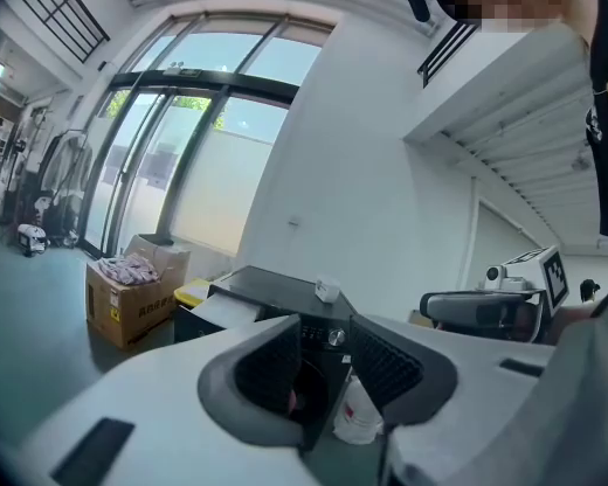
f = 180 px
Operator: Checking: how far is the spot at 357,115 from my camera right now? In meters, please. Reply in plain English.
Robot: The spot at 357,115 appears at a camera distance of 1.43m.
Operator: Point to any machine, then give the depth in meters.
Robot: 287,291, 0.81m
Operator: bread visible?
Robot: No
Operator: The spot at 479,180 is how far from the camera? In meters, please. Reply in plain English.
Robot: The camera sees the spot at 479,180 at a depth of 1.53m.
